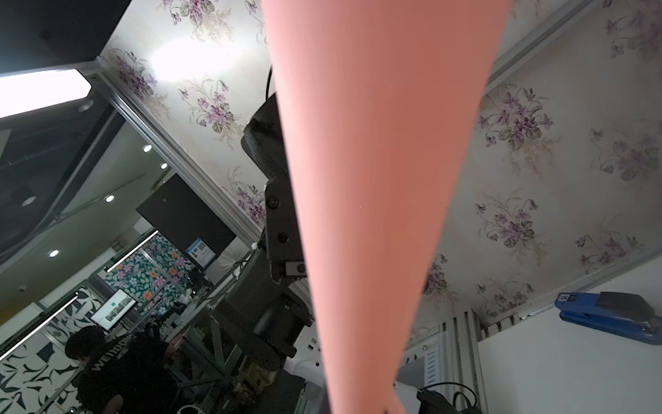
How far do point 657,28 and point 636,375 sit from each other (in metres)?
0.480

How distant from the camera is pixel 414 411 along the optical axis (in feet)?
0.271

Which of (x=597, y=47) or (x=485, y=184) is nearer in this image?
(x=597, y=47)

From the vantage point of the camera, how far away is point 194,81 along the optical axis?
71.8cm

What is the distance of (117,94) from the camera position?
29.40 inches

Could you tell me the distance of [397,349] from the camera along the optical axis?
9.0cm

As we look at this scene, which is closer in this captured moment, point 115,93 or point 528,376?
point 528,376

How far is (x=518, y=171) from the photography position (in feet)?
2.117

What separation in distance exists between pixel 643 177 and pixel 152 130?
3.179 feet

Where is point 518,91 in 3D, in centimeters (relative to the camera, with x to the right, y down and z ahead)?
(33.2, -19.2, 58.5)

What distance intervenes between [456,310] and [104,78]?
91.1 cm

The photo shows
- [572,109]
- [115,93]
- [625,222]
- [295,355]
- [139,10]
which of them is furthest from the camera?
[115,93]

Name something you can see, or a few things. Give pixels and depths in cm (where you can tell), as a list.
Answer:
- paper [381,82]
- blue stapler [616,314]: 50.5 cm

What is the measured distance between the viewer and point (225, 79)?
2.299 ft

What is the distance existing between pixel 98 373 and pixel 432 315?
254.4 cm

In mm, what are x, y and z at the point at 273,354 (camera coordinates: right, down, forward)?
(-72, 175, 468)

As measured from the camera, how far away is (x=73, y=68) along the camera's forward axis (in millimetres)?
669

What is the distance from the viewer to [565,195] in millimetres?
642
